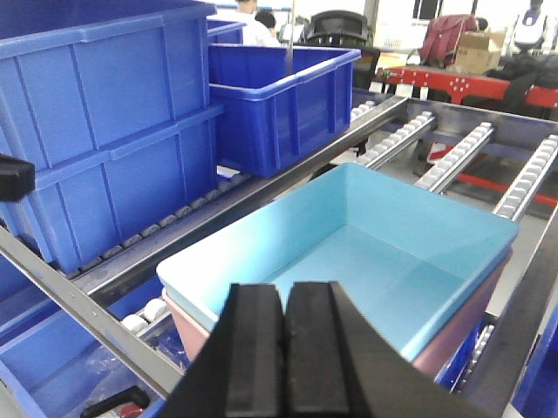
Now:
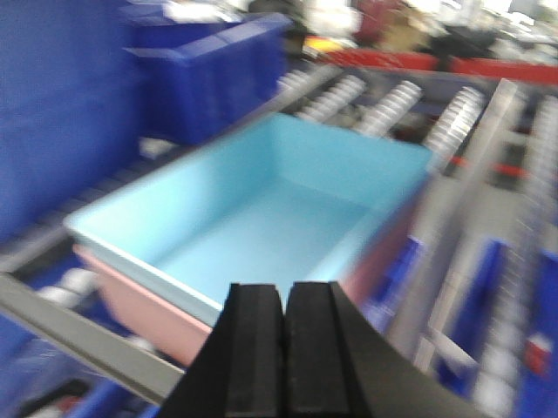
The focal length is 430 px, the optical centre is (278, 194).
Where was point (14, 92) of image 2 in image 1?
[107, 129]
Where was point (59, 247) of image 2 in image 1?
[138, 276]
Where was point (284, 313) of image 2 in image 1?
on the gripper
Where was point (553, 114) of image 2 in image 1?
out of view
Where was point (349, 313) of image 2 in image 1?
on the gripper
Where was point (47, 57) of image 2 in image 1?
[138, 97]
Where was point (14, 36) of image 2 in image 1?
[112, 79]
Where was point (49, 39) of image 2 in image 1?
[141, 81]
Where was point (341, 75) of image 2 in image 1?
[411, 108]
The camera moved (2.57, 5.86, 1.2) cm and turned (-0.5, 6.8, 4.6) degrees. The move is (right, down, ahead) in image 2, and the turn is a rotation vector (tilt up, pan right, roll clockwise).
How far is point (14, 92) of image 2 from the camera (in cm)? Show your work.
Same point in image 1: (107, 129)
Lens distortion: small
Corrected for the turn = (107, 129) rotated by (0.5, -6.8, -4.6) degrees = (39, 138)
Shift in y = 138 - 92 = 46 px
Pixels from centre = 138 - 194 = -56 px
Depth = (focal length · move down - pixels from centre · move ahead) / shift = (430 · 5.86 - (-56) · 1.2) / 46 = (2519.8 - (-67.2)) / 46 = 2587 / 46 = 56.2 cm
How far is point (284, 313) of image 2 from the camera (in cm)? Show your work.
Same point in image 1: it moves with the camera, so can't triangulate
Estimated depth ≈ 10.3 cm
